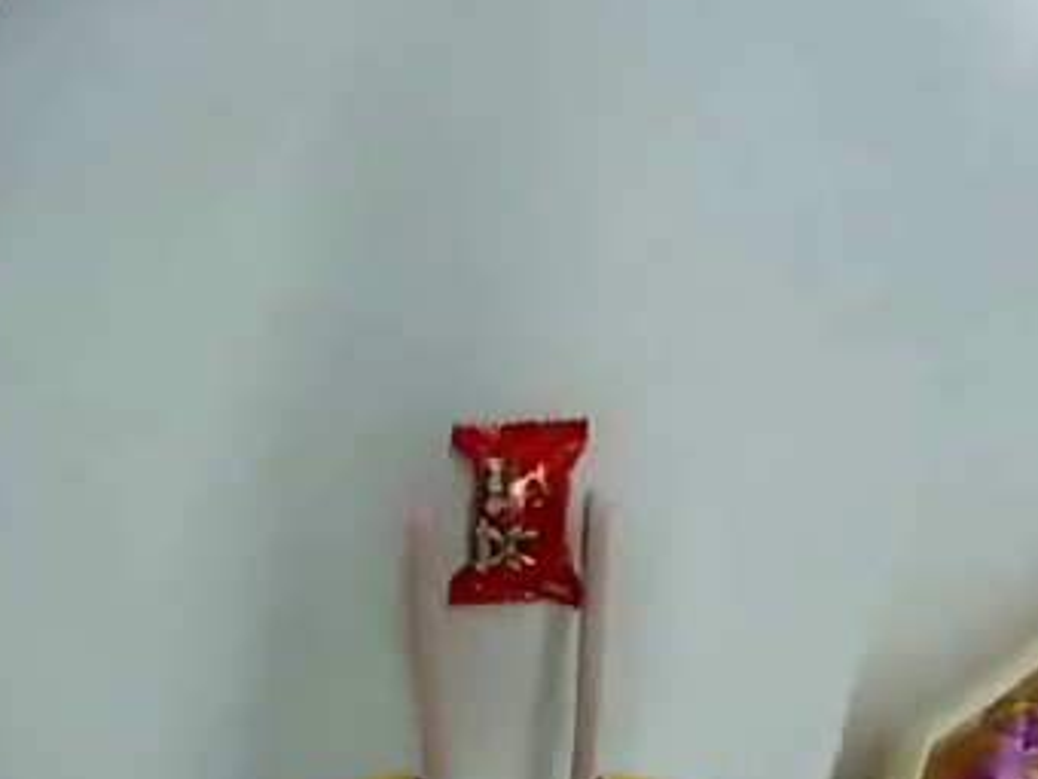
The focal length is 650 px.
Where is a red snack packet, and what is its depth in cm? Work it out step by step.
Pixel: (523, 459)
Edges: (517, 599), (520, 422)
Span in the image = sqrt((520 - 517)**2 + (599 - 422)**2) = 177 px
Real span ~ 4.1 cm
Depth = focal length * real span / span in the image = 650 * 4.1 / 177 = 15.1 cm
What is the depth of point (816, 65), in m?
0.163
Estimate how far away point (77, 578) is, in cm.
15.0
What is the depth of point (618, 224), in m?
0.158
